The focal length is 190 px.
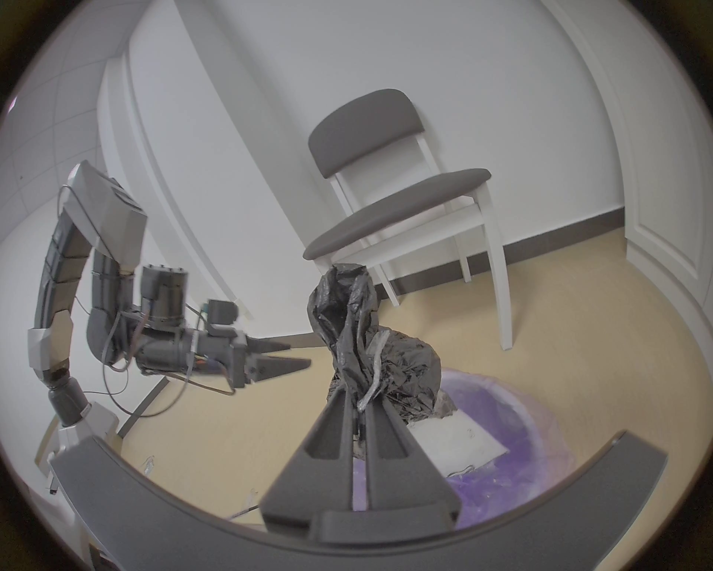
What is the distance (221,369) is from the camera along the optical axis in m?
0.182

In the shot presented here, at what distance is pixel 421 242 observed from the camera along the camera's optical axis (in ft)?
1.102

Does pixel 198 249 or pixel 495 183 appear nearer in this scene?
pixel 495 183

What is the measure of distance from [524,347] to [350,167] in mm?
818

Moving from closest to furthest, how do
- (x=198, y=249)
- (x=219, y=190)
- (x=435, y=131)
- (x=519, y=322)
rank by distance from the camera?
(x=519, y=322) < (x=435, y=131) < (x=219, y=190) < (x=198, y=249)

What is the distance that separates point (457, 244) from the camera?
0.653 metres

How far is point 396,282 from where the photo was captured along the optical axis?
2.850 ft

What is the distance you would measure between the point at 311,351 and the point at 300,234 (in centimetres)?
51.2

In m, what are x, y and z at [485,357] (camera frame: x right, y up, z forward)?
(0.332, -0.182, 0.416)

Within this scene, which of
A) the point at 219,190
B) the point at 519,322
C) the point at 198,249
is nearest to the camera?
the point at 519,322

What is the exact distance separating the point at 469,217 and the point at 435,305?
0.460 metres

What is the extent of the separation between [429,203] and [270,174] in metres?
0.505

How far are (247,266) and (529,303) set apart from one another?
1052 mm

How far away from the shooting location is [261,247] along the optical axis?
676 mm

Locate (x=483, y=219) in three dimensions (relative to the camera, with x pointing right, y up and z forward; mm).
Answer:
(226, 116, 290)

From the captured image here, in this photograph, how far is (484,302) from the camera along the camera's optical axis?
0.574 m

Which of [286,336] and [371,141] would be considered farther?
[286,336]

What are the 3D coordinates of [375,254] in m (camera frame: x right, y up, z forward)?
(0.039, 0.062, 0.371)

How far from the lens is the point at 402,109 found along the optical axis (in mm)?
468

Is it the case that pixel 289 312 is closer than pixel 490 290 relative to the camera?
No

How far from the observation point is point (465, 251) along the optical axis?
2.286 feet

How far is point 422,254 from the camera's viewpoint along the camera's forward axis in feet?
2.535

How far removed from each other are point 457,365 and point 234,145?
0.956 meters
